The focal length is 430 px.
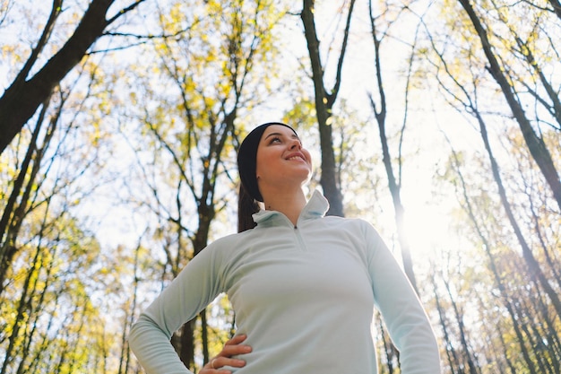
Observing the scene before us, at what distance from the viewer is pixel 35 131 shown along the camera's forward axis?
331 inches

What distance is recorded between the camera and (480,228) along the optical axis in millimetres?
17844

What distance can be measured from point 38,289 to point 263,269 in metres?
12.4

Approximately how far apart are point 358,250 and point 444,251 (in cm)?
1922

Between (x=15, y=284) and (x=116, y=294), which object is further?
(x=116, y=294)

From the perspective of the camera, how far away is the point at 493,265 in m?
15.0

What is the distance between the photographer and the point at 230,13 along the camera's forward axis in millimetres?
8812

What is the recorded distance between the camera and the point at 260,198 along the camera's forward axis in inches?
80.1

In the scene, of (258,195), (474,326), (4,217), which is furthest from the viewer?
(474,326)

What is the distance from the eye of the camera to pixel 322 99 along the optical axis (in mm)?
4996

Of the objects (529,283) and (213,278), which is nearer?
(213,278)

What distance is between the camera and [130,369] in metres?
21.7

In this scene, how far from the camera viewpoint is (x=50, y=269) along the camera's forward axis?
11.6 meters

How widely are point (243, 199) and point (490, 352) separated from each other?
31.3 metres

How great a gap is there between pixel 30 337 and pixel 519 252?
56.7ft

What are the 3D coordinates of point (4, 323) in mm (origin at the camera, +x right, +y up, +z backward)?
(-6157, -3033, -9648)

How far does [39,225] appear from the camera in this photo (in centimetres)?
1234

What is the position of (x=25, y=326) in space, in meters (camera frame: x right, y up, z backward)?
(-5.71, -3.13, -9.70)

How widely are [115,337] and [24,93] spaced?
720 inches

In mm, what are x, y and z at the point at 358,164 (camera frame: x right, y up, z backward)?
(2586, 747, -14453)

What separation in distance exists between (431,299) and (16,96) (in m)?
22.7

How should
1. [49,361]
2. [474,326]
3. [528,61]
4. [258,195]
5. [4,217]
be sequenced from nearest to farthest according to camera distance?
[258,195] → [4,217] → [528,61] → [49,361] → [474,326]

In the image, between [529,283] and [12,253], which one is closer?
[12,253]
